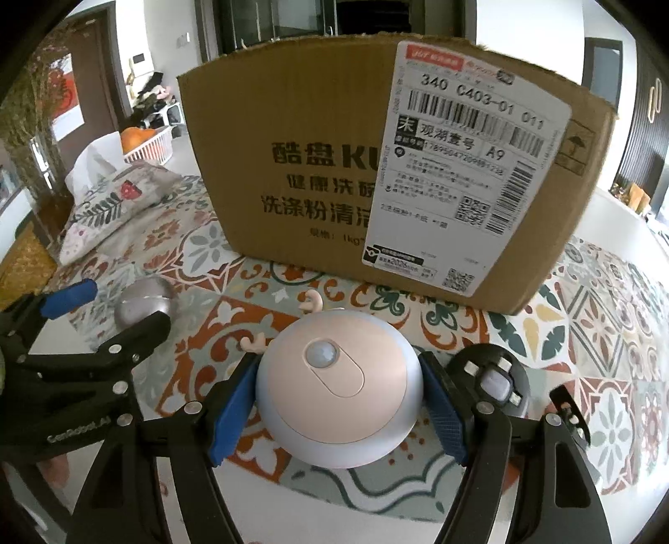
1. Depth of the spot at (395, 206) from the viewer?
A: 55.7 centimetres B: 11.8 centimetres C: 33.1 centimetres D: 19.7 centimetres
B
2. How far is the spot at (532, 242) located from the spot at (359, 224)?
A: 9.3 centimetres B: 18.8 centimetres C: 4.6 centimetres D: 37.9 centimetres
A
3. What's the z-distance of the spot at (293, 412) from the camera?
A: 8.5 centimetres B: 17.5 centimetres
A
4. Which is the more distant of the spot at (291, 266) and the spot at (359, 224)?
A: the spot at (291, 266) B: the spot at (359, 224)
A
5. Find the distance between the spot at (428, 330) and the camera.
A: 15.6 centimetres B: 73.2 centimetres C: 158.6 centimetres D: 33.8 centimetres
A
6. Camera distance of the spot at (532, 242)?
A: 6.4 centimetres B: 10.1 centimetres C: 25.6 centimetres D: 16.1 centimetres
B
